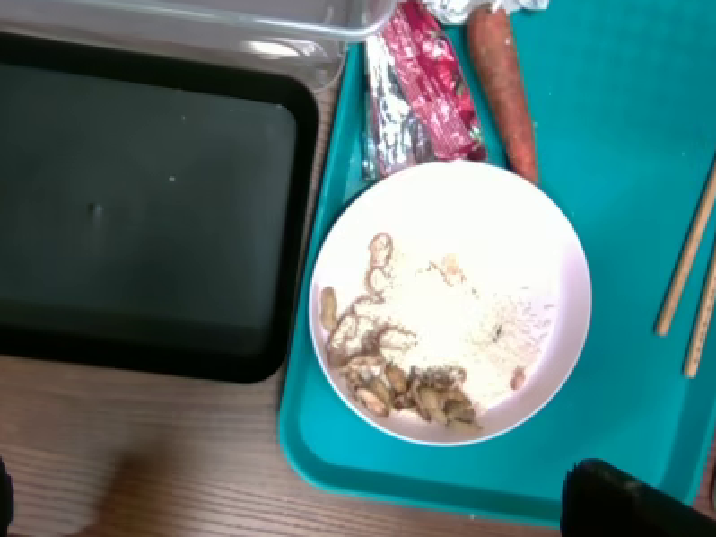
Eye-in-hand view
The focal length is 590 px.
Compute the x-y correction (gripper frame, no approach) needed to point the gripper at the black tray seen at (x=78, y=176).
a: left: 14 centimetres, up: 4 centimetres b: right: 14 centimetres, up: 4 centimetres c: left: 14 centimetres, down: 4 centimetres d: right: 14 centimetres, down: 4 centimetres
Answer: c: left: 14 centimetres, down: 4 centimetres
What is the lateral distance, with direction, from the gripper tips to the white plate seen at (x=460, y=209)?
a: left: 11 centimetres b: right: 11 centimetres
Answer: b: right: 11 centimetres
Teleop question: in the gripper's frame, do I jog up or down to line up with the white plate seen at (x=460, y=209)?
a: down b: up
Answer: a: down
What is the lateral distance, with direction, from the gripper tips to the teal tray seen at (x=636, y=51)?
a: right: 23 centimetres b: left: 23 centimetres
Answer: a: right: 23 centimetres
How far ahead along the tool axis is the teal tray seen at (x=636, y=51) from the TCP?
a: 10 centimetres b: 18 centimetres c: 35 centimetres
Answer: c: 35 centimetres
